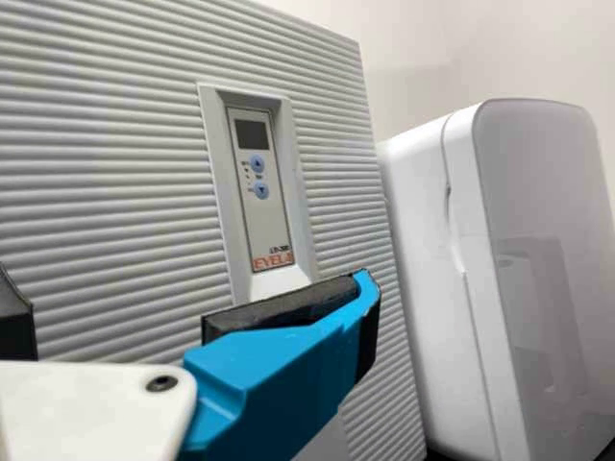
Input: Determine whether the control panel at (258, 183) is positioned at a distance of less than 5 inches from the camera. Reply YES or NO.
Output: NO.
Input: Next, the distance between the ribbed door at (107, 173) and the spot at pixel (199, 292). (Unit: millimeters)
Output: Approximately 81 millimeters.
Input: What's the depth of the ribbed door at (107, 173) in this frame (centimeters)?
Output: Approximately 22.2 centimeters.
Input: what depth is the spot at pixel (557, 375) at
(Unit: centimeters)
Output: Approximately 35.0 centimeters.
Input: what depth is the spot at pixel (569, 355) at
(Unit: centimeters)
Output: Approximately 35.9 centimeters.
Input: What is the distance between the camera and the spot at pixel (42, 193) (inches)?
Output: Approximately 8.0 inches.
